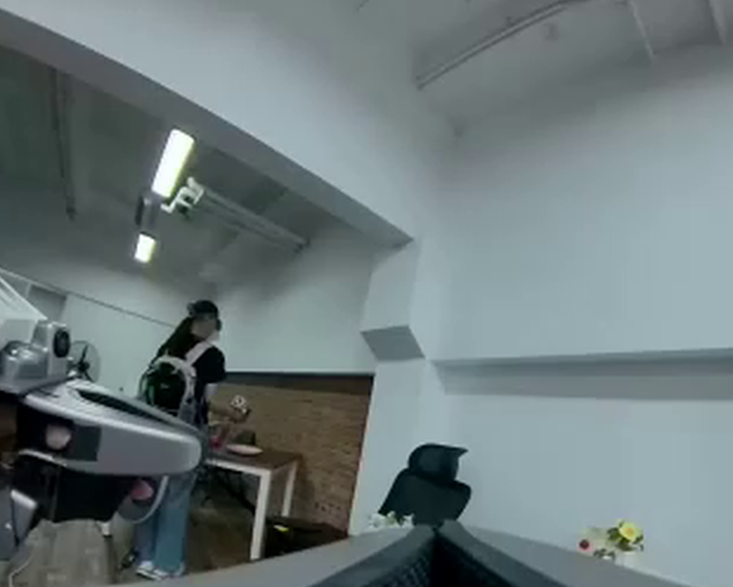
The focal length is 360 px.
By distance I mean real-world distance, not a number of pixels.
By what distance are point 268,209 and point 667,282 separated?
4.000m

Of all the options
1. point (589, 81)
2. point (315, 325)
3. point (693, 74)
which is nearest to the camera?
point (693, 74)

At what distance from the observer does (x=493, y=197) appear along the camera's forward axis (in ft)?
6.436

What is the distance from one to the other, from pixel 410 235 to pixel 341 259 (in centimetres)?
126.7

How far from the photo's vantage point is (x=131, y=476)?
0.497 feet

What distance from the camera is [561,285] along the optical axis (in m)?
1.402

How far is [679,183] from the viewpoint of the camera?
112.0cm

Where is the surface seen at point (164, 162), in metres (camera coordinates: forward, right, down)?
(3.209, -1.886, -1.236)

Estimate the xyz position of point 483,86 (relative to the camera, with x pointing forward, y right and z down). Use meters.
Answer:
(2.182, 0.717, -1.407)

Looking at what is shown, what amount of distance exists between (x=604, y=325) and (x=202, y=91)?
1950 millimetres

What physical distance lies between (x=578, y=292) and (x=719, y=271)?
56.6cm

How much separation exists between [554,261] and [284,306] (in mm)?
2980

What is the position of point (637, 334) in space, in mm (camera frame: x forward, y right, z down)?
(1056, 977, 124)

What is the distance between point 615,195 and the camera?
134.7 centimetres

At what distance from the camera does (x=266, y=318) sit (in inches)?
165.56

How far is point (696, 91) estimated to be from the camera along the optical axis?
3.844 feet

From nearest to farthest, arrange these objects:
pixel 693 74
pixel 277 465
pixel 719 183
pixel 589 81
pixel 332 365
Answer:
pixel 719 183 → pixel 693 74 → pixel 589 81 → pixel 277 465 → pixel 332 365

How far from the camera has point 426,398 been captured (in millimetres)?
1797

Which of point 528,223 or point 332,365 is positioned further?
point 332,365

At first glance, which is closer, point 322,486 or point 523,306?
point 523,306

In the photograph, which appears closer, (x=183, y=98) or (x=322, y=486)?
(x=183, y=98)

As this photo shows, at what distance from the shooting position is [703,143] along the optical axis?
1083mm

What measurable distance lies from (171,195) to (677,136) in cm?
430.5
